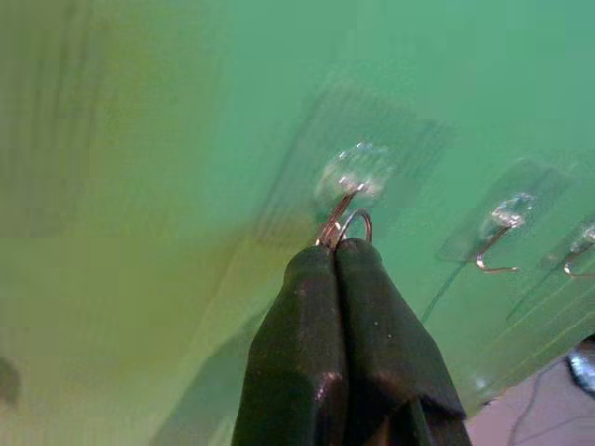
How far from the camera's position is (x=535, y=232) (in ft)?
0.585

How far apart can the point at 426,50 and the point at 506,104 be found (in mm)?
39

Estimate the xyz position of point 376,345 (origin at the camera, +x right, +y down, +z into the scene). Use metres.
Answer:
(0.013, 0.020, 0.063)

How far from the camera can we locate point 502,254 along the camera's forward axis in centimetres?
17.9

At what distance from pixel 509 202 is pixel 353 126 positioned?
9.0cm

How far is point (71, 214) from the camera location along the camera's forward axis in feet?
0.279

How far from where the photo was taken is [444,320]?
211 millimetres

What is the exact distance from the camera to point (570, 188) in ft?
0.535

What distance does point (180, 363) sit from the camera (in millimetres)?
139

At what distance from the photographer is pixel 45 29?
0.205 ft

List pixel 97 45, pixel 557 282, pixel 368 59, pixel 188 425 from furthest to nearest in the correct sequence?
pixel 557 282 > pixel 188 425 > pixel 368 59 > pixel 97 45

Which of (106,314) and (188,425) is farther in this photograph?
(188,425)

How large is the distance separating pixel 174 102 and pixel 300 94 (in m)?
0.028

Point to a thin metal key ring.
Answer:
[352, 224]

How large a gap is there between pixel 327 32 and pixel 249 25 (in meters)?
0.017

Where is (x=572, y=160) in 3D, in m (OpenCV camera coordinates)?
(0.108, -0.025, 0.149)

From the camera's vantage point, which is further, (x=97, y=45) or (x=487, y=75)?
(x=487, y=75)

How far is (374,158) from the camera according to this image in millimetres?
108
